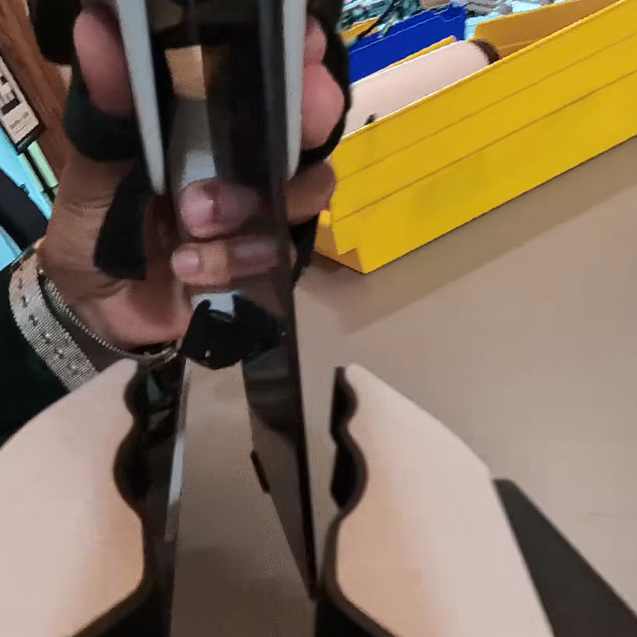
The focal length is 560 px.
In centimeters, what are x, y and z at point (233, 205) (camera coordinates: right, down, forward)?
(-2.5, -3.1, 16.4)

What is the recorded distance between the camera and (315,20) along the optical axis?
175 mm

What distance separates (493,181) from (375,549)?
0.430 metres

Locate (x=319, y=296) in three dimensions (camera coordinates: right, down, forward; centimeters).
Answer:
(-0.3, -1.4, 44.8)

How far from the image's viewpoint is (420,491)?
9.0 cm

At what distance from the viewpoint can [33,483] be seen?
82 millimetres

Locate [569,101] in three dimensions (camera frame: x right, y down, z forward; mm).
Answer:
(179, -153, 472)

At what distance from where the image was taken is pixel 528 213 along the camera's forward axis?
1.490 ft

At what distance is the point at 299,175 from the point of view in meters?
0.186

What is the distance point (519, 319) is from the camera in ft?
1.091

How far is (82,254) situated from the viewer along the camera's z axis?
7.93 inches

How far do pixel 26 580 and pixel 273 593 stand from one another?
0.538 feet

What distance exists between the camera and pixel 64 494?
0.080m

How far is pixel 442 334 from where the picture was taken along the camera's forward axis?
1.127 ft
